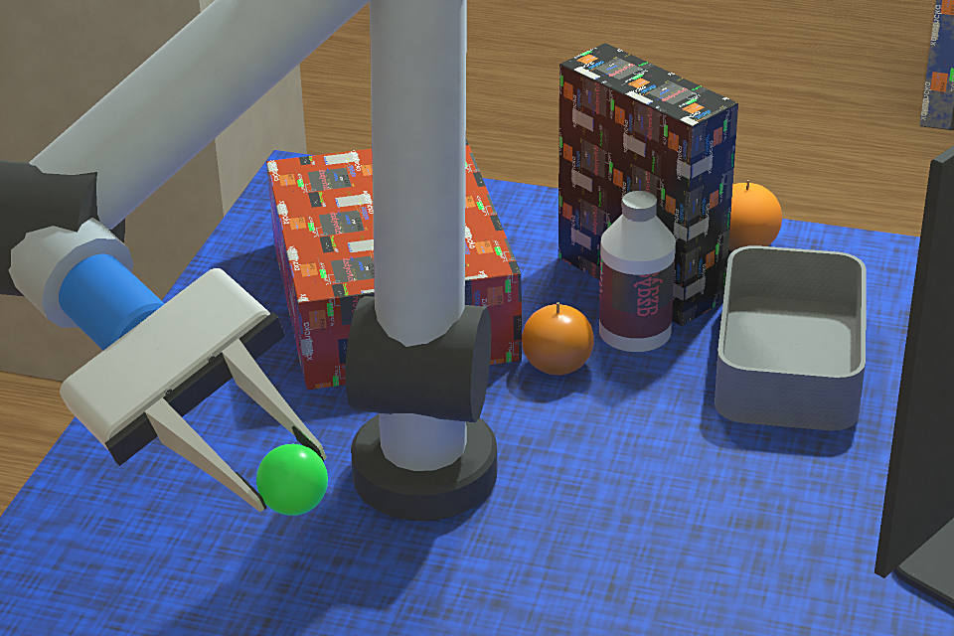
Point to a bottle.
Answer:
(637, 277)

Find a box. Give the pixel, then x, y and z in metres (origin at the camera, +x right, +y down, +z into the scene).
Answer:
(654, 153), at (0.157, -0.146, 1.680)

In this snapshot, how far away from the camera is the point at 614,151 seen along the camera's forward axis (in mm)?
1719

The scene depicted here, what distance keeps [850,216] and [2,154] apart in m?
1.60

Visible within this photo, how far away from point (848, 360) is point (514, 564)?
15.69 inches

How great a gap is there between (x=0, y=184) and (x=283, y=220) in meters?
0.49

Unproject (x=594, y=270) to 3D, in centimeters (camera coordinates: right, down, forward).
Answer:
(11.3, -4.5, 181.4)

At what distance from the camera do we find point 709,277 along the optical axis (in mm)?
1746

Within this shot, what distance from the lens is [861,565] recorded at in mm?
1484

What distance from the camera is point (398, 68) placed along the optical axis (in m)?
1.37

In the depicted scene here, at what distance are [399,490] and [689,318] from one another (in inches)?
14.73

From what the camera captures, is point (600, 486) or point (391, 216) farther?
point (600, 486)

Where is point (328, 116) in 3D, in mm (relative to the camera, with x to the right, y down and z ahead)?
(-313, -424, 3994)

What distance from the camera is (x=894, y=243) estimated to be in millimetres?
1858

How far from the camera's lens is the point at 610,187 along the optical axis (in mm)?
1744

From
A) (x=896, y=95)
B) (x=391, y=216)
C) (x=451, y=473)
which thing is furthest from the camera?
(x=896, y=95)

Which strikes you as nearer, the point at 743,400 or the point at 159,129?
the point at 159,129

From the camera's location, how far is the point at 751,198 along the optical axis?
1812 mm

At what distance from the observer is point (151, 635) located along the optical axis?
4.713ft
